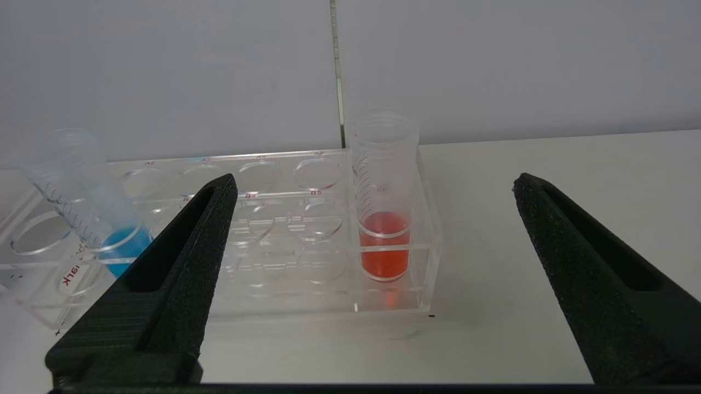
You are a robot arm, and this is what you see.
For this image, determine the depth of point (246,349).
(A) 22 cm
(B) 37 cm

A

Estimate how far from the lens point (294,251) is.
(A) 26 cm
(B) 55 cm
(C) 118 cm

A

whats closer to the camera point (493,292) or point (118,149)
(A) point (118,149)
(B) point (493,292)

B

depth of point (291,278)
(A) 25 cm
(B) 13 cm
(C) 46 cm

A

